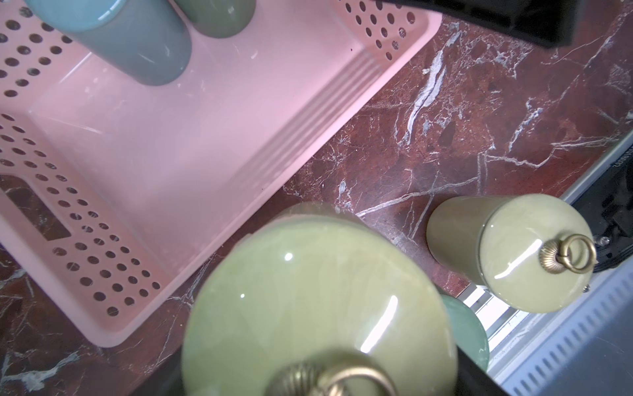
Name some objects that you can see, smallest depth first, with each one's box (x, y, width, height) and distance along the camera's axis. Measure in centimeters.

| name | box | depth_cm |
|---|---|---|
| blue-gray cup | [25, 0, 166, 85] | 18.6 |
| pink plastic basket | [0, 0, 441, 347] | 23.7 |

